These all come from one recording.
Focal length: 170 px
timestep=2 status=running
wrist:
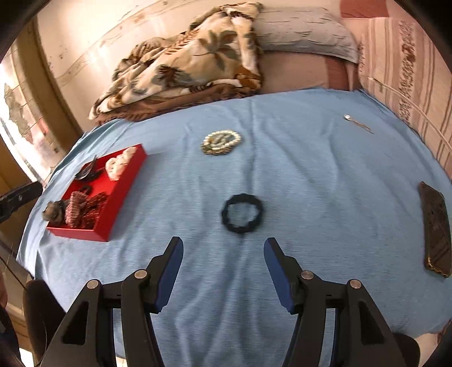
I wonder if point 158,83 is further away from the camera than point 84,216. yes
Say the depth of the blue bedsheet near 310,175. about 0.230 metres
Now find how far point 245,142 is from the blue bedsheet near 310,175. about 0.146 metres
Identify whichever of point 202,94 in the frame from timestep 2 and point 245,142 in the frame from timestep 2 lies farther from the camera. point 202,94 in the frame from timestep 2
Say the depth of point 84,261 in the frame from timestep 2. about 0.212 metres
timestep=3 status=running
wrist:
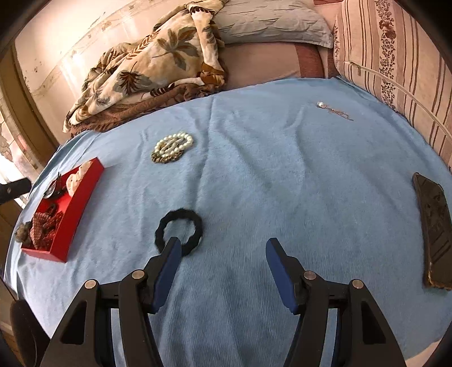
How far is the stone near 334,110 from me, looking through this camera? about 0.267 metres
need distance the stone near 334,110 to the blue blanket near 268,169 about 0.226 metres
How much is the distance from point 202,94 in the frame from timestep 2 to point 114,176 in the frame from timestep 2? about 0.395 metres
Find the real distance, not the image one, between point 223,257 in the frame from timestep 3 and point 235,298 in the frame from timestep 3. about 0.040 metres
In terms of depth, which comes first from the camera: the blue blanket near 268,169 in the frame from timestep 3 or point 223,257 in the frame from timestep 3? point 223,257 in the frame from timestep 3
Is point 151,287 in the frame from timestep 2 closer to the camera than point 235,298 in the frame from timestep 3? yes
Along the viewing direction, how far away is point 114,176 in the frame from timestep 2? about 0.323 metres
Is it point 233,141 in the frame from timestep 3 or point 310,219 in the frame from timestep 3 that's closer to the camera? point 310,219 in the frame from timestep 3
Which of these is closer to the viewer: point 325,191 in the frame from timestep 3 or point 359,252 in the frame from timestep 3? point 359,252 in the frame from timestep 3
